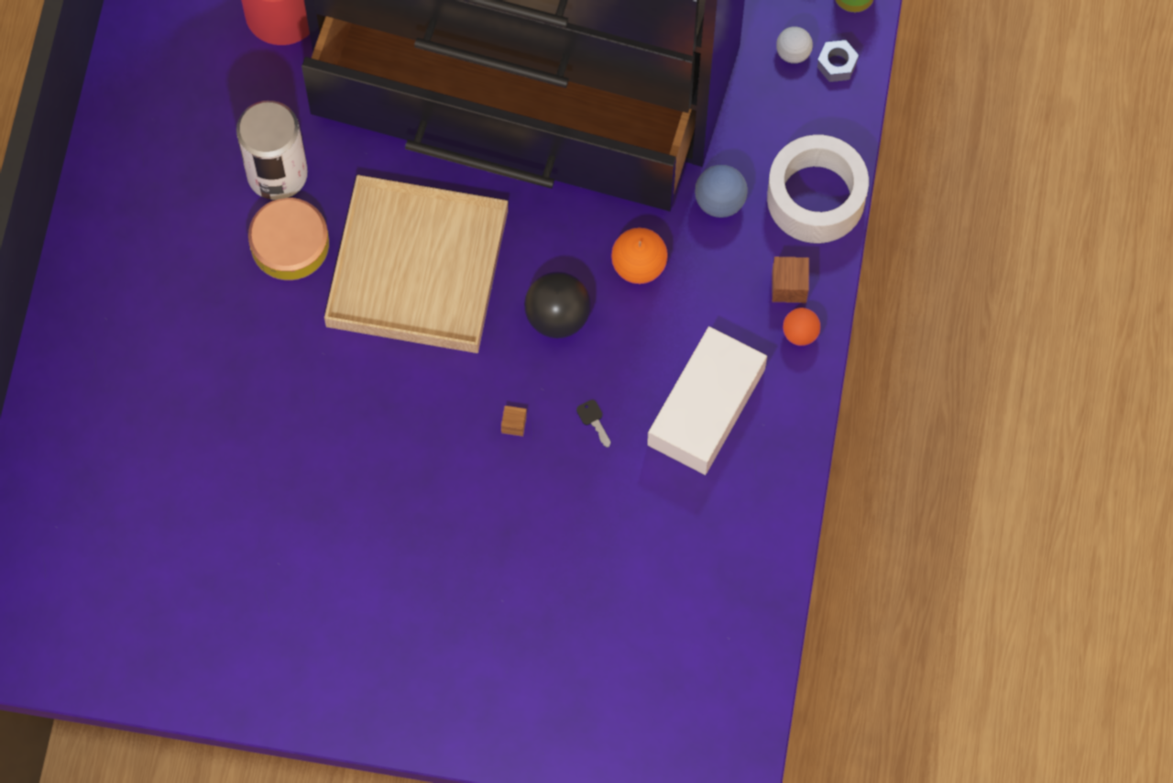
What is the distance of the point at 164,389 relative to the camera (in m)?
3.439

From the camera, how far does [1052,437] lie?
4.085 metres

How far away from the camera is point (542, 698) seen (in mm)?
3324

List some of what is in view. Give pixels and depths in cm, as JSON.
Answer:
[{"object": "nut", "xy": [841, 51], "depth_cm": 356.5}, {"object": "block", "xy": [513, 421], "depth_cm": 340.3}]

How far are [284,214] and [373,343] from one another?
171mm

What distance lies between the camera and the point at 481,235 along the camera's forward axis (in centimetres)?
349.8

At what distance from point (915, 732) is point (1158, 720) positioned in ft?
0.988

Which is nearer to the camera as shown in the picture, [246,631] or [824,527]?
[246,631]

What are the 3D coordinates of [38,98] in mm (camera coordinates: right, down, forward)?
(-575, -307, 3368)

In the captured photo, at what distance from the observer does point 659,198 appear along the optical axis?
347.1 cm

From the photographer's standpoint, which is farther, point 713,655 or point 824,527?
point 824,527

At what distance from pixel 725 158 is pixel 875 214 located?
27.36 inches

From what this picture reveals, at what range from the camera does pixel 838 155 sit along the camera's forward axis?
3.485 metres

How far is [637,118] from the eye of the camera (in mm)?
3532

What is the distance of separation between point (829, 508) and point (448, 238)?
785 millimetres

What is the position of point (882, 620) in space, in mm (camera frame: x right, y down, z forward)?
(369, 285, 4002)

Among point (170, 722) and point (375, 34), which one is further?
point (375, 34)

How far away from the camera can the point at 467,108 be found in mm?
3403
